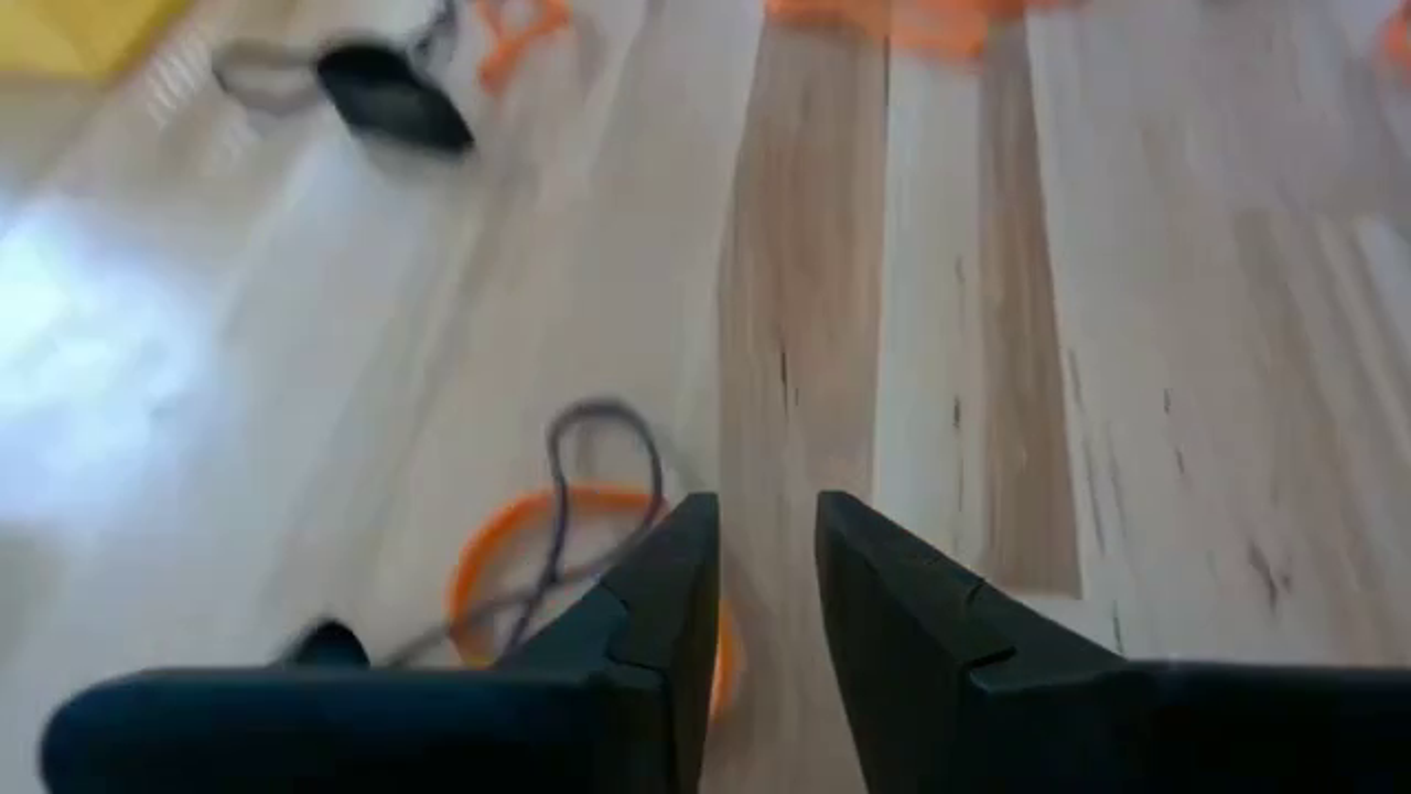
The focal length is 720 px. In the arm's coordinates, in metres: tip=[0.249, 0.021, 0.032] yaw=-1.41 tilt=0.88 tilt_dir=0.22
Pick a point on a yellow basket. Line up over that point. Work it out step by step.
Yellow basket: pixel (67, 36)
Going straight down, the gripper lands at: (777, 606)
Offset right in the picture ≈ -0.223 m
Offset up in the picture ≈ 0.183 m
Picture right, in the arm's axes = (cos(yaw), sin(yaw)) = (cos(-1.41), sin(-1.41)) = (0.160, -0.987)
Picture up, in the arm's axes = (-sin(yaw), cos(yaw)) = (0.987, 0.160)
Move = offset right * picture right + offset up * picture up = -0.223 * (0.160, -0.987) + 0.183 * (0.987, 0.160) = (0.145, 0.249) m
Goal = tip + move = (0.249, 0.021) + (0.145, 0.249) = (0.394, 0.270) m
Distance to move = sqrt(0.145^2 + 0.249^2) = 0.288 m
Lined up before the move (within 0.02 m)? 0.288 >= 0.02, so no
